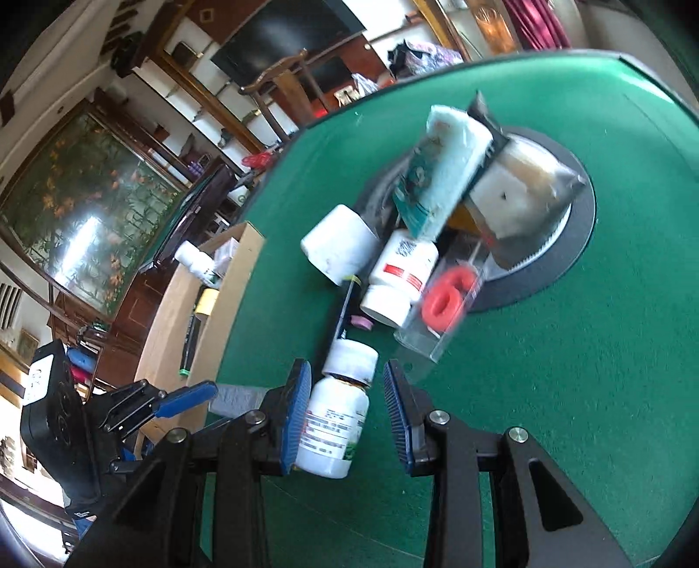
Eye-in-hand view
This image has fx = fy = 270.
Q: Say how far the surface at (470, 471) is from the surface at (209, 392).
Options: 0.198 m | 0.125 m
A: 0.198 m
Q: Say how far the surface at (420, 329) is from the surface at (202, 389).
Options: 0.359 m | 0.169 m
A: 0.169 m
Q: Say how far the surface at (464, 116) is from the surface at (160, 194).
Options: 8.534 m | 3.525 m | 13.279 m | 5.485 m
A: 3.525 m
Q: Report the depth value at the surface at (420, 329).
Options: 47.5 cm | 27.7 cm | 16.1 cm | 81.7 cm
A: 16.1 cm
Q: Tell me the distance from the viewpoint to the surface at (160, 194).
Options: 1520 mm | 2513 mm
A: 2513 mm
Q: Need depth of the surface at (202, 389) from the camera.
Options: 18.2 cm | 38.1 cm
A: 18.2 cm
